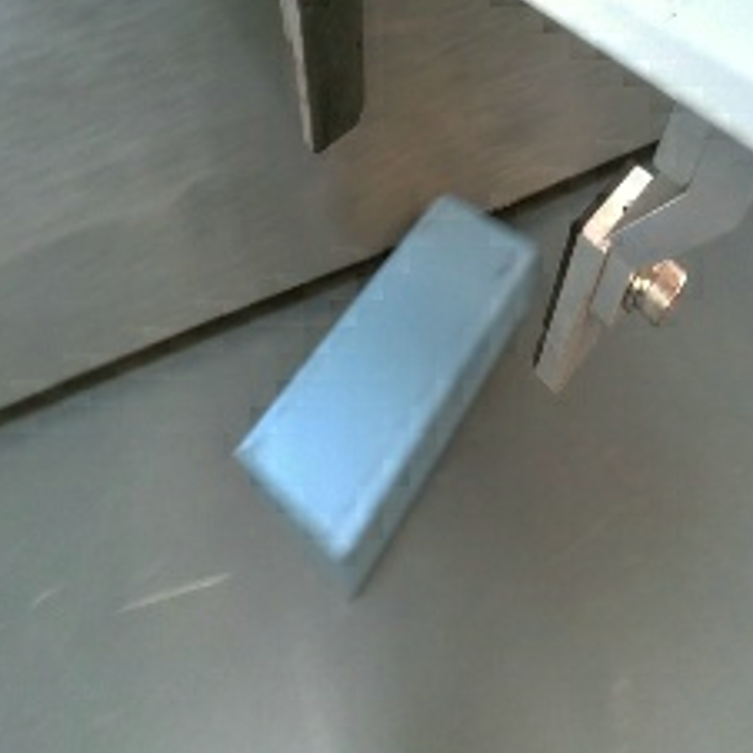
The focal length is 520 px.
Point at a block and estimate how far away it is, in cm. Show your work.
Pixel: (358, 431)
Endpoints: (323, 343), (453, 424)
Size in pixels = √((453 - 323)² + (424 - 343)²) = 153 px
Real size ≈ 4.4 cm
Depth = focal length · real size / size in pixels = 520 · 4.4 / 153 = 15.0 cm
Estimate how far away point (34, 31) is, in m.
0.17
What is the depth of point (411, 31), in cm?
19.9
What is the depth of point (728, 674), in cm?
13.6
